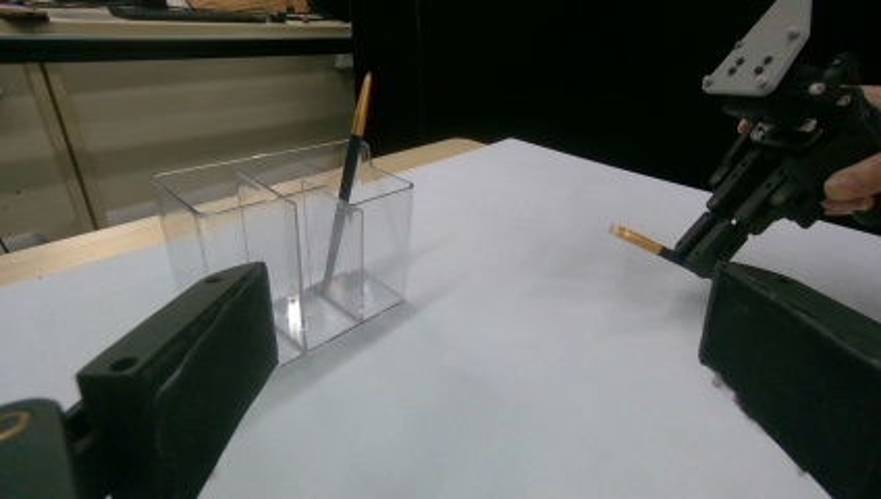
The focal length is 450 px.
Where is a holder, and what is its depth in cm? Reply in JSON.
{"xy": [254, 208], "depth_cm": 19.9}
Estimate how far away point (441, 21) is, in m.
1.526
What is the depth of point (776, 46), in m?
0.257
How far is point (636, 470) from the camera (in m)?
0.214
